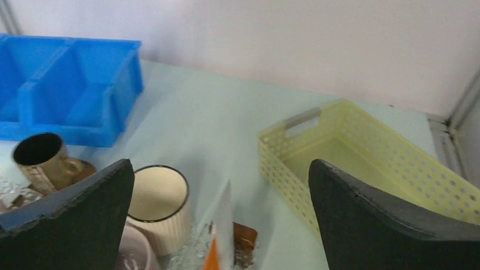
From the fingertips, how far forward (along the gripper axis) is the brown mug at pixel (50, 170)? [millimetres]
Only counting the approach direction, the brown mug at pixel (50, 170) is forward of the fingertip plane by 144 millimetres.
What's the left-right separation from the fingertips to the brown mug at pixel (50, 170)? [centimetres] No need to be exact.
Measured sideways from the fingers, the position of the brown mug at pixel (50, 170) is 23 centimetres to the left.
